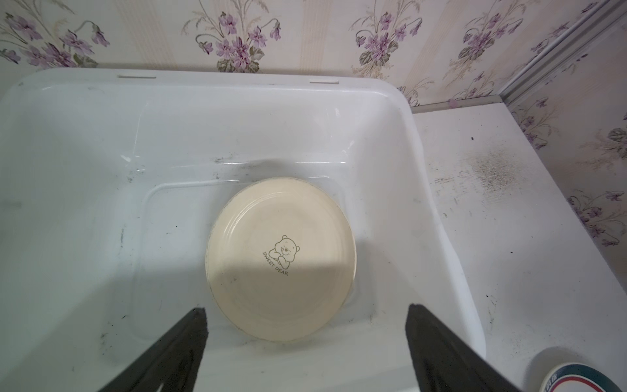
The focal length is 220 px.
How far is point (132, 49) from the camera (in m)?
0.278
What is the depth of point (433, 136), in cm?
46.8
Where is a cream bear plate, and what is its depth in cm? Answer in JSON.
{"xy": [281, 261], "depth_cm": 26.8}
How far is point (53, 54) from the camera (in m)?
0.260
